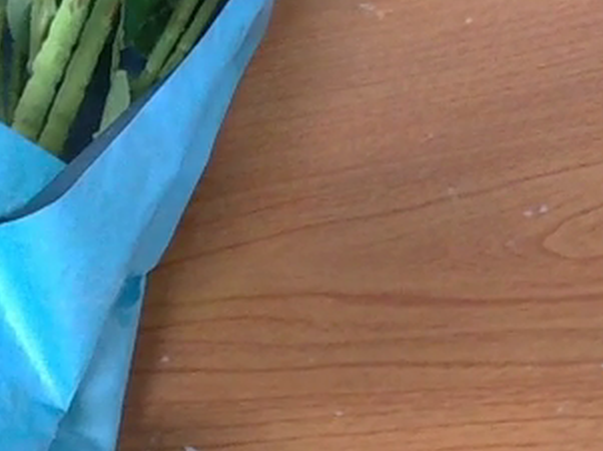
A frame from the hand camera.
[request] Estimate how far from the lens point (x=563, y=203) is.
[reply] 0.224 m
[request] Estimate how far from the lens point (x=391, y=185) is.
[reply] 0.232 m
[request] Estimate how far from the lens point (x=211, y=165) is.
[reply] 0.241 m
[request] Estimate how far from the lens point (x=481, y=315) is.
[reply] 0.216 m
